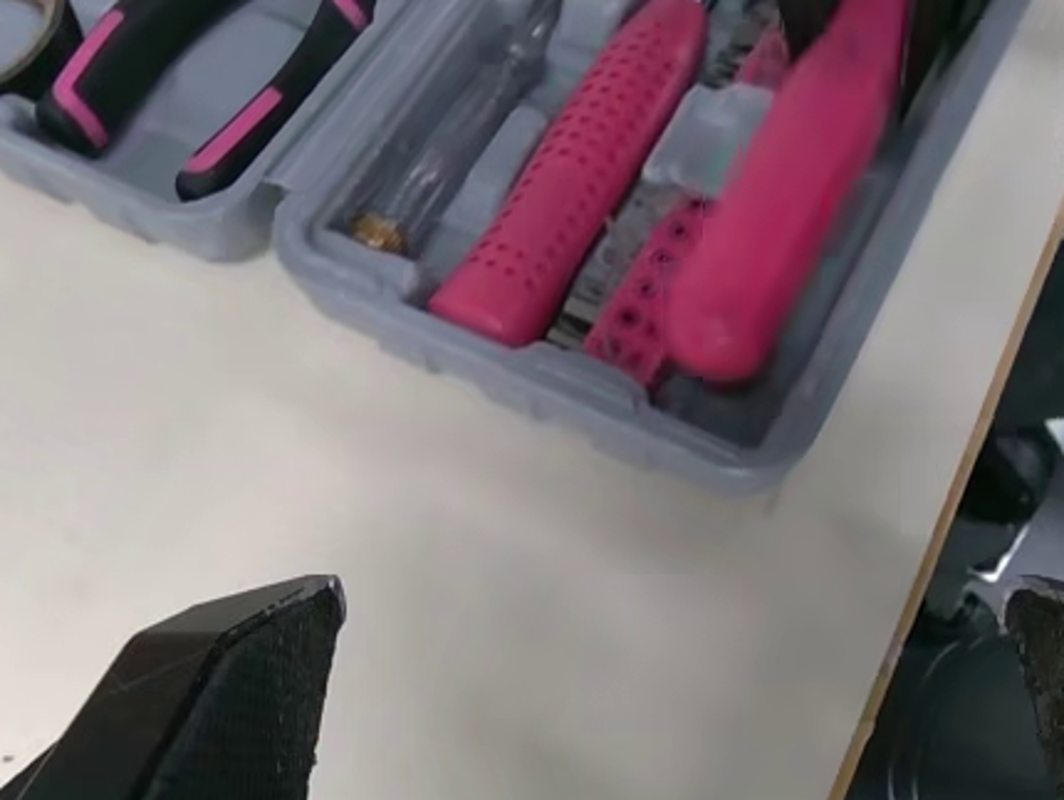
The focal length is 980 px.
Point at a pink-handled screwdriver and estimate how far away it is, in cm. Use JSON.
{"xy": [503, 293], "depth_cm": 19.7}
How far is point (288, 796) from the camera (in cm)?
8.5
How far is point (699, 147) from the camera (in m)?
0.213
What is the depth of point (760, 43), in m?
0.224
